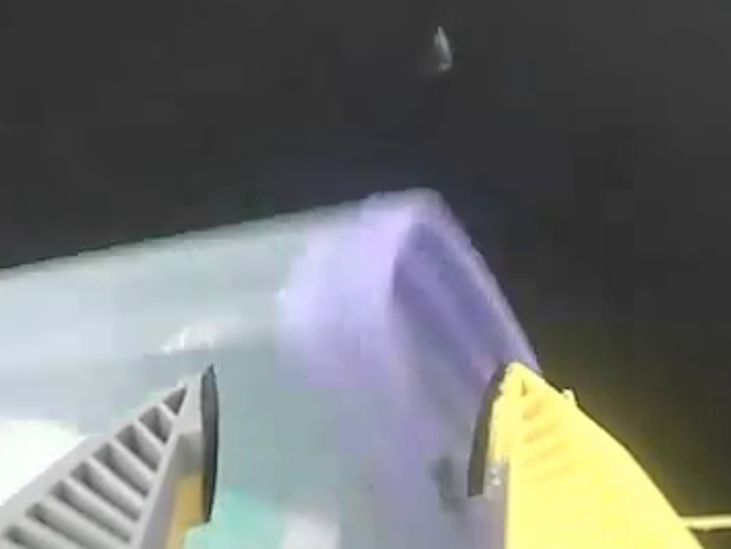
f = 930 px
> whether pixel <709, 404> is farther from the viewer than pixel <641, 515>
Return a boolean.
True
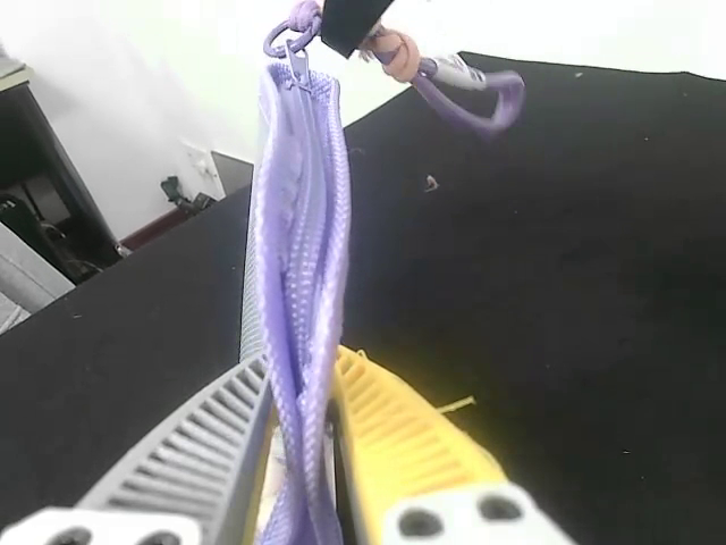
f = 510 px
> whether pixel <406, 259> is farther from the viewer than pixel <432, 403>
Return a boolean.
True
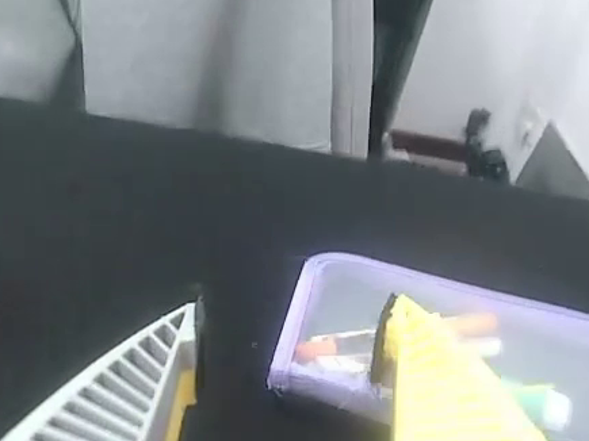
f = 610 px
> whether pixel <406, 89> is farther from the viewer than pixel <117, 19>
Return a boolean.
True
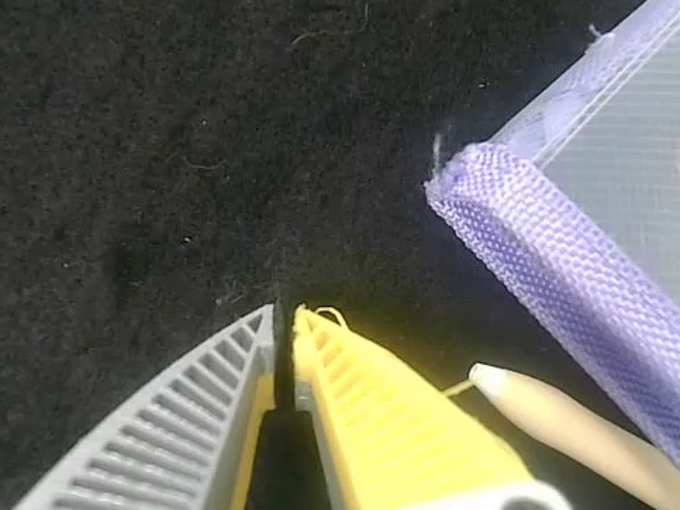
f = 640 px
> whether pixel <37, 248> is farther from the viewer than pixel <448, 464>
Return a boolean.
True
